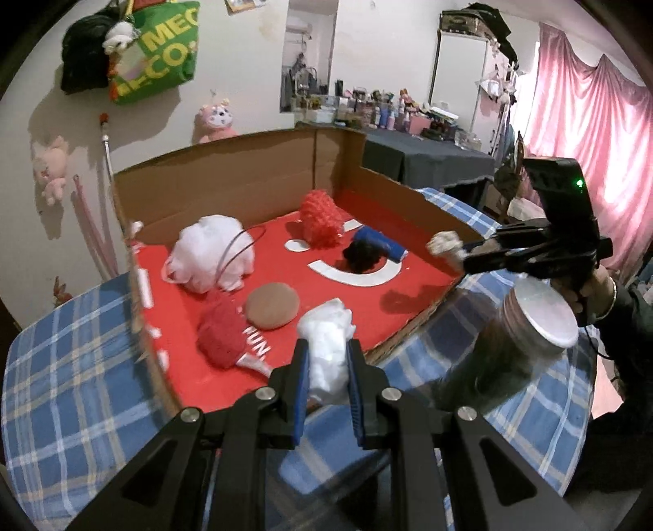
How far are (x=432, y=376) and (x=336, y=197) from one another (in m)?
0.34

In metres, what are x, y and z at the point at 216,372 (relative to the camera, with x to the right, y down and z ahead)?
(-0.089, 0.071, 0.178)

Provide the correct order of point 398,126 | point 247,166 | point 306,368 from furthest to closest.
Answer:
point 398,126 → point 247,166 → point 306,368

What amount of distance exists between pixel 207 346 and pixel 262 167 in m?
0.24

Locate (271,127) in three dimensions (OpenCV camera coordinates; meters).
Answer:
(-0.273, -0.763, 1.030)

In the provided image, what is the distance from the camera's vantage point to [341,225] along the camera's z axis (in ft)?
1.05

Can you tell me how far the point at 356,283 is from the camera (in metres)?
0.28

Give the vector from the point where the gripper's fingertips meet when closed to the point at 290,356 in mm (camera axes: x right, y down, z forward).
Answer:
(-32, 29, 79)

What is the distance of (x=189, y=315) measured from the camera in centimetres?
21.3

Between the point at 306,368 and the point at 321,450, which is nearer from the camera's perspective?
the point at 306,368

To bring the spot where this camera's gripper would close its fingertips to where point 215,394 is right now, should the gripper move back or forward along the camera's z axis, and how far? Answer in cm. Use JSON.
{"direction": "forward", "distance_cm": 3.0}

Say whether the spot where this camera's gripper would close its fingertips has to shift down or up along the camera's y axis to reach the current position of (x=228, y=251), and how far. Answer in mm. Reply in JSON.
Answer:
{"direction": "up", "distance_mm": 66}

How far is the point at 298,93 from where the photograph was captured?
0.98 meters

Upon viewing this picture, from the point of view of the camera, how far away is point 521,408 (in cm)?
17.6

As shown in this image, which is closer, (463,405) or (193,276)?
(463,405)

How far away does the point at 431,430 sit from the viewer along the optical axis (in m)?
0.07

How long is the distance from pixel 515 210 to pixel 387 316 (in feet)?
7.09

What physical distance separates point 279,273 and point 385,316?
12.8 cm

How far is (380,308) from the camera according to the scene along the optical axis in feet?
0.85

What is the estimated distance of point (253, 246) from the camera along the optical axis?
31.9cm

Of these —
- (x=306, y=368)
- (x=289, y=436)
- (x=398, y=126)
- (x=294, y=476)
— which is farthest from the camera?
(x=398, y=126)

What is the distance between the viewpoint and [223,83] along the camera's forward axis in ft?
2.45

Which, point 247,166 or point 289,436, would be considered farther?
point 247,166

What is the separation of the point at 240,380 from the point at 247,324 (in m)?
0.06

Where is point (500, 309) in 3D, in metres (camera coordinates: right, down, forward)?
(0.107, 0.016, 0.128)

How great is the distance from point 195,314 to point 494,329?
252 mm

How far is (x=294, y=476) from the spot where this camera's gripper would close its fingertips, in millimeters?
102
